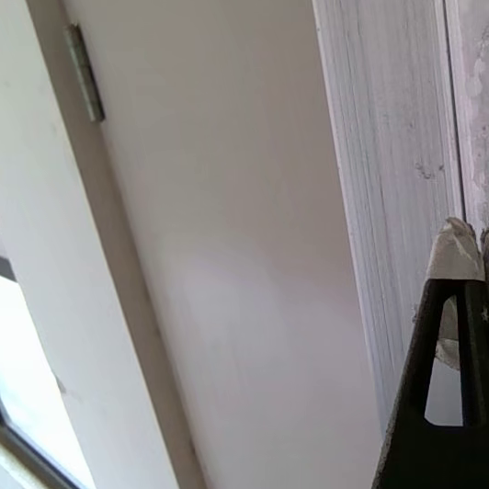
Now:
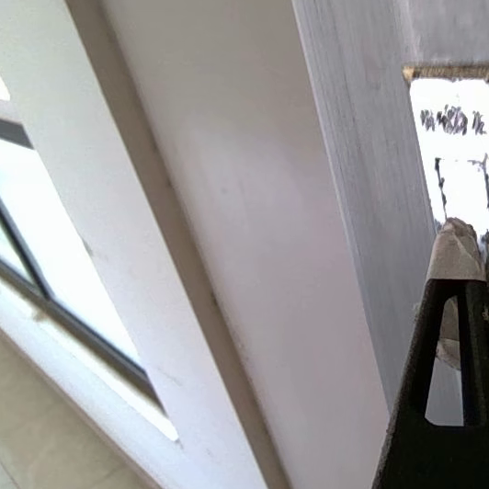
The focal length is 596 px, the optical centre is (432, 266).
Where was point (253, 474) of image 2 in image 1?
out of view
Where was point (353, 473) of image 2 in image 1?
out of view
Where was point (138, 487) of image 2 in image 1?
out of view
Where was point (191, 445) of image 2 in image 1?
out of view
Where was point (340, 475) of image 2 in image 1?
out of view
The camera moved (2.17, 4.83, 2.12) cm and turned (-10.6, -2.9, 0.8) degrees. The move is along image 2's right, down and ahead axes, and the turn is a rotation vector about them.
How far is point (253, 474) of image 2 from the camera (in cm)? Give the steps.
Match in image 1: out of view, so can't triangulate
Depth by eye ≈ 99.4 cm
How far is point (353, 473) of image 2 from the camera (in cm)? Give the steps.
Match in image 1: out of view, so can't triangulate
Depth by eye ≈ 79.7 cm
